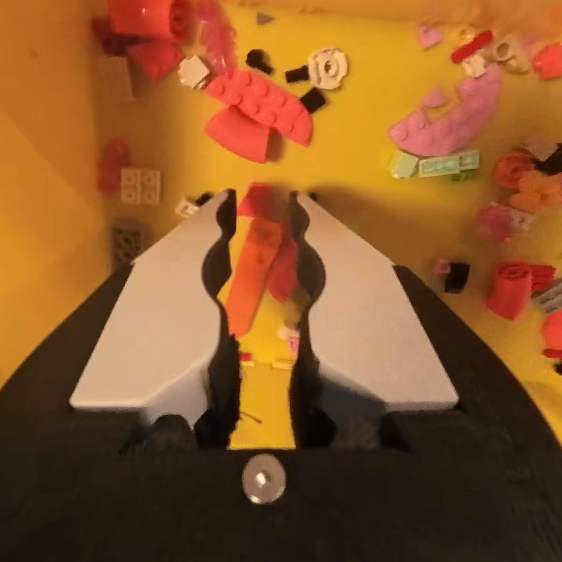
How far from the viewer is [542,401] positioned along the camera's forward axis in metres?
0.22

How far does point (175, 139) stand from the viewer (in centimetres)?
14.8

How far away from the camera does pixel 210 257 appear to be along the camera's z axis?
9.8cm

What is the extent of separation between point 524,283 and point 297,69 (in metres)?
0.14

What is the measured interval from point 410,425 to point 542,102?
155 millimetres

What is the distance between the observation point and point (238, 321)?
199mm

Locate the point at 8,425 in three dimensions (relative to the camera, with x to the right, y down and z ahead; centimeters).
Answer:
(-4.5, 2.3, 6.2)

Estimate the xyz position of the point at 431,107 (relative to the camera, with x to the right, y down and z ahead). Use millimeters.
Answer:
(63, -74, 145)

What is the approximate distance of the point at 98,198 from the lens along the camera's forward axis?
157mm

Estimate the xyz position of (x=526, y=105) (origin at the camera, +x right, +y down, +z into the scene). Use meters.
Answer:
(0.103, -0.075, 0.147)

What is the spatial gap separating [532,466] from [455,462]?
0.01 meters

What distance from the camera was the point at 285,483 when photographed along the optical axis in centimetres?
5.5

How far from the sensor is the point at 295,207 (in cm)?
12.7

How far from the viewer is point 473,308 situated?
20.5 cm

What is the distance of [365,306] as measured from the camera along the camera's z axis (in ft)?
0.28
